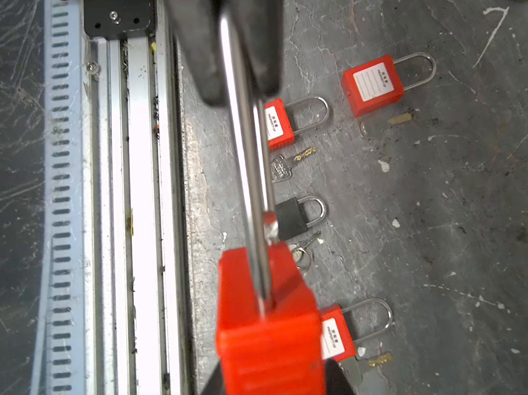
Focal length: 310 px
Suppose a straight sweep across the picture passes the red padlock at <271, 350> and then the brass-tipped key at <376, 359>. Does it end on the right or left side?
right
In a pixel editor, which arrow, left or right, would you hold to drag a marker placed on the silver key at <288, 165> over to the brass-tipped key at <376, 359>?
right
Suppose the gripper picks items starting from the bottom of the frame and working up. Which of the silver key at <288, 165> or the brass-tipped key at <376, 359> does it pick first?
the brass-tipped key
